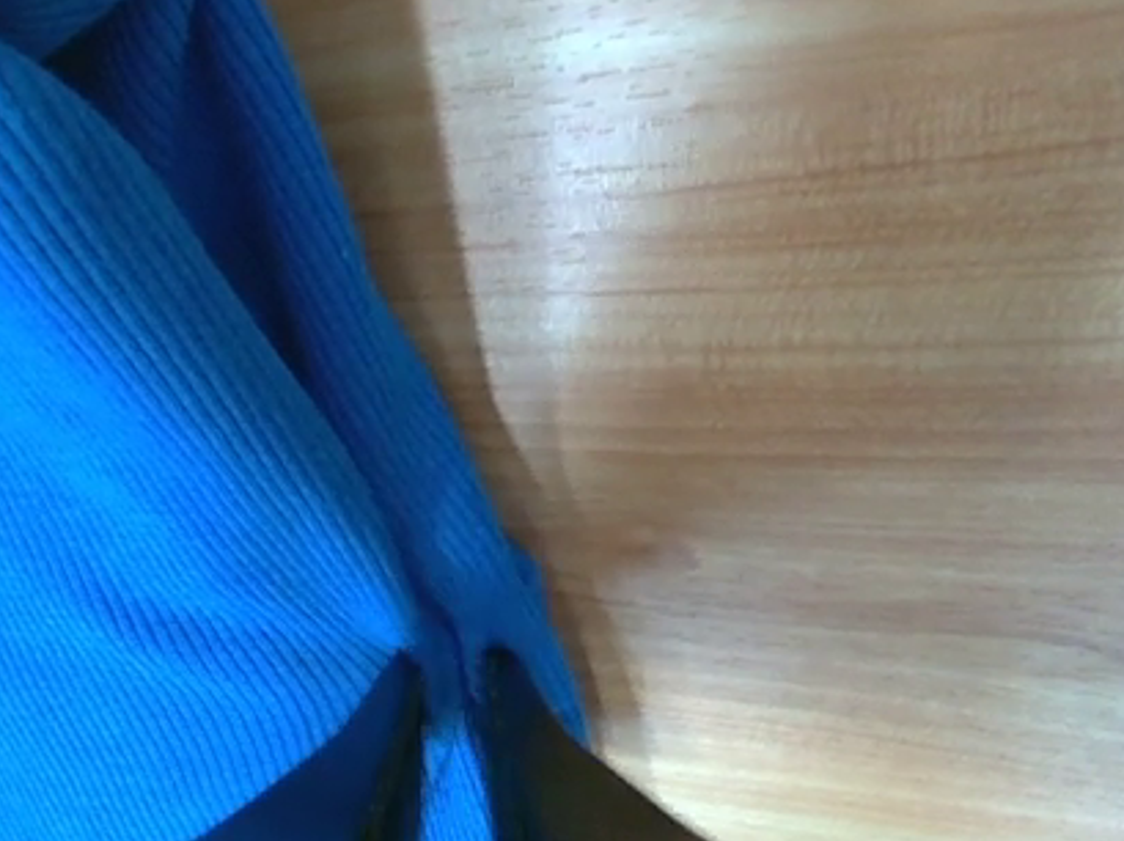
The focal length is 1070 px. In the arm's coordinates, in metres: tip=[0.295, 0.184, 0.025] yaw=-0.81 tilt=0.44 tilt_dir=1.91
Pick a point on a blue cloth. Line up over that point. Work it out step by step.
Blue cloth: at (15, 388)
Spot straight below the gripper: (455, 679)
Gap right in the image ≈ -0.041 m
Gap up in the image ≈ 0.050 m
Image right, in the arm's axes = (cos(yaw), sin(yaw)) = (cos(-0.81), sin(-0.81)) = (0.689, -0.724)
Image up, in the arm's axes = (-sin(yaw), cos(yaw)) = (0.724, 0.689)
Move = gap right · image right + gap up · image up = -0.041 · (0.689, -0.724) + 0.050 · (0.724, 0.689) = (0.008, 0.064) m
Goal = tip + move = (0.295, 0.184) + (0.008, 0.064) = (0.303, 0.248) m
Distance to move = √(0.008² + 0.064²) = 0.064 m
Lined up before the move (within 0.02 m)? 0.064 ≥ 0.02, so no
